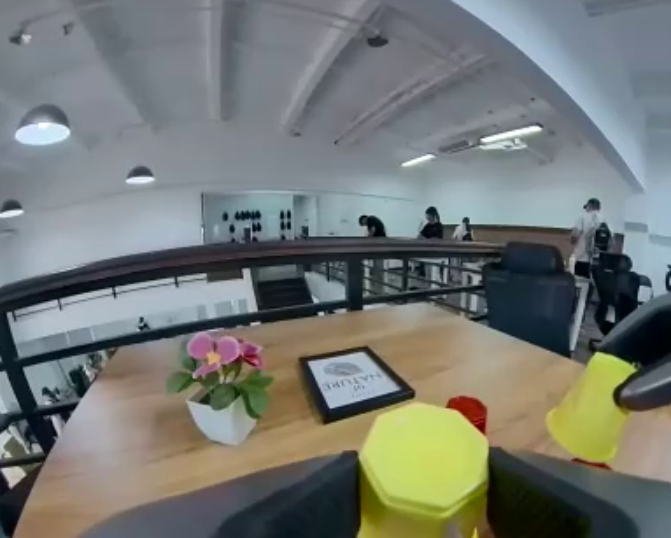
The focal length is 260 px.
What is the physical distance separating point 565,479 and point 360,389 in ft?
1.293

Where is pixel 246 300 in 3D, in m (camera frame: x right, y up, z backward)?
(-1.532, -0.501, -4.620)

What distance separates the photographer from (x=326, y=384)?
0.423 metres

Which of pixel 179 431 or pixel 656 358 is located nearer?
pixel 656 358

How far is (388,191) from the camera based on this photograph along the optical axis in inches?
235.80

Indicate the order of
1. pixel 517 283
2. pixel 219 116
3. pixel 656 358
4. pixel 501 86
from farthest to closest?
pixel 219 116 > pixel 501 86 > pixel 517 283 > pixel 656 358

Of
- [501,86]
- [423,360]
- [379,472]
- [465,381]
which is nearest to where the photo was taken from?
[379,472]

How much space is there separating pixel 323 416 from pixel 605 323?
102.30 inches

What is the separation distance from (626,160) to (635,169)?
494 mm

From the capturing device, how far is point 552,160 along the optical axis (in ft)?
11.777

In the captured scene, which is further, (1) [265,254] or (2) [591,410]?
(1) [265,254]

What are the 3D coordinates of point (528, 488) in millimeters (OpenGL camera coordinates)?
(49, -59, -42)

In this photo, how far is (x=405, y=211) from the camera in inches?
230.22

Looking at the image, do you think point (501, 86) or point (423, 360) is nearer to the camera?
point (423, 360)

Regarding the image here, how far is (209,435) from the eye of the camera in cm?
30.6

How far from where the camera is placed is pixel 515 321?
1074mm

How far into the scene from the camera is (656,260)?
2.116m

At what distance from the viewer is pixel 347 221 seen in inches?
240.59

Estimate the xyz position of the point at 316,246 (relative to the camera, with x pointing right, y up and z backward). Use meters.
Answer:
(-0.065, 0.077, -0.923)

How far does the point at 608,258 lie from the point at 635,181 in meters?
2.135

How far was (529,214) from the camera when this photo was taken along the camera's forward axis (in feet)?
13.141

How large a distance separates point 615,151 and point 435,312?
2.918m

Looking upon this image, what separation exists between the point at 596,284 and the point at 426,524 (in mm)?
2681
